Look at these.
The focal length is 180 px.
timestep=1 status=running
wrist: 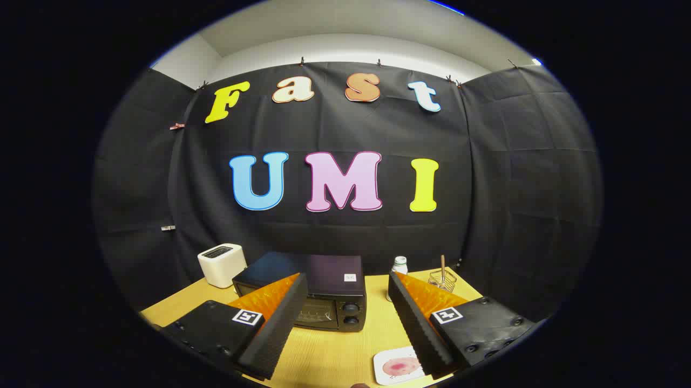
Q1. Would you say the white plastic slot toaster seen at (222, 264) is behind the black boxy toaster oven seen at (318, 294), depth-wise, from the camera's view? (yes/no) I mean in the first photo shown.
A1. Yes.

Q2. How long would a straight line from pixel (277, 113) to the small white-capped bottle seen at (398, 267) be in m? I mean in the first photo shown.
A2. 0.96

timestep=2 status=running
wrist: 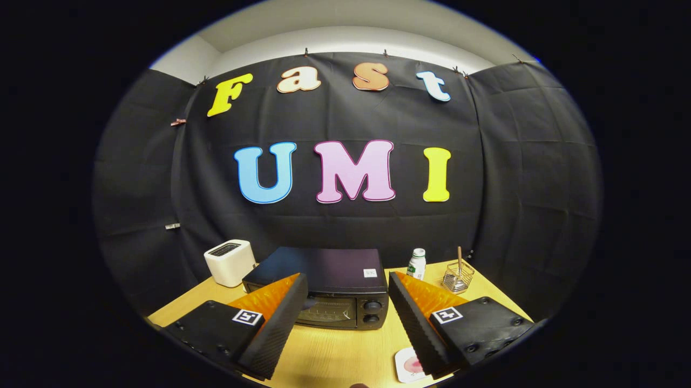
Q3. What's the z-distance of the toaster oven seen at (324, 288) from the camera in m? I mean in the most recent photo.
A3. 0.30

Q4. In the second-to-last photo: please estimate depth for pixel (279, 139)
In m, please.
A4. 0.77

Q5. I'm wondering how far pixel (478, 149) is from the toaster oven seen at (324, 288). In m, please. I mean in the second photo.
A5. 1.13

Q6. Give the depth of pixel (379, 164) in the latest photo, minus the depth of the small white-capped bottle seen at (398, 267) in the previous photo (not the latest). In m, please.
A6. 0.28

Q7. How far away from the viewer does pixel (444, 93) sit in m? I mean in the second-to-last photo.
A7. 0.86

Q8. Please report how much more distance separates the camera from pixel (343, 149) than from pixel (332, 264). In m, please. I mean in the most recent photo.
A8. 0.36

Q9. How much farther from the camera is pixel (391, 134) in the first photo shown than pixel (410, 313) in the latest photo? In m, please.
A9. 0.75

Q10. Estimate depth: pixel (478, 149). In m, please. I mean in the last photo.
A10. 0.82

